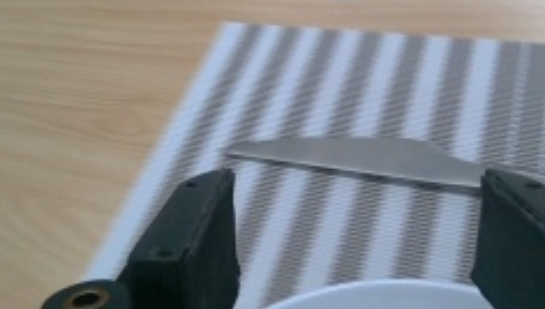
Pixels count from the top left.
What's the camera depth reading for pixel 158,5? The distance from the camera to pixel 158,5 is 32.8 cm.
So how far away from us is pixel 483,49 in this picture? Along the camera's viewing axis, pixel 483,49 is 23.4 cm out.
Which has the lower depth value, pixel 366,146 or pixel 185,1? Comparing pixel 366,146 with pixel 185,1, the nearer to the camera is pixel 366,146.
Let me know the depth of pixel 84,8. Pixel 84,8 appears at a camera distance of 34.9 cm.
